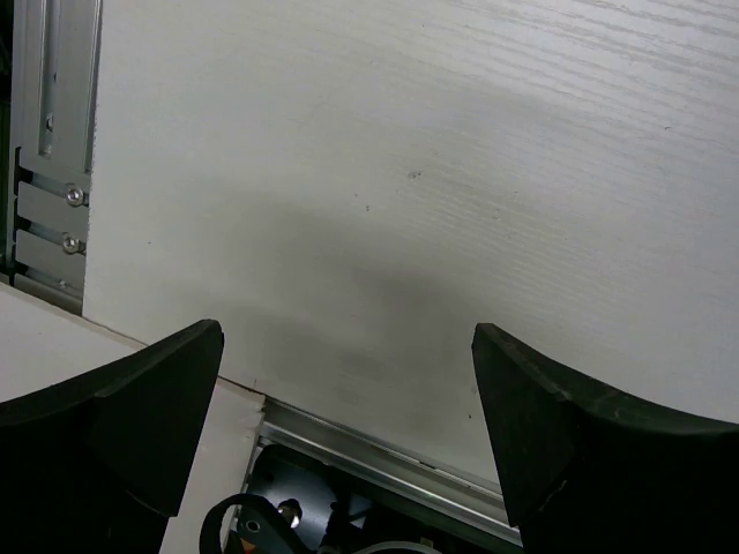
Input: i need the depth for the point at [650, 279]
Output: approx. 7.2 in
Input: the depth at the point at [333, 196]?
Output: approx. 7.9 in
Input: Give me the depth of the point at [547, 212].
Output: approx. 7.3 in
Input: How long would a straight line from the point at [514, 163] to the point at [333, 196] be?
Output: approx. 3.0 in
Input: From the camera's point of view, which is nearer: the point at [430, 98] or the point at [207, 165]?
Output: the point at [430, 98]
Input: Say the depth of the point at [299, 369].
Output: approx. 9.2 in
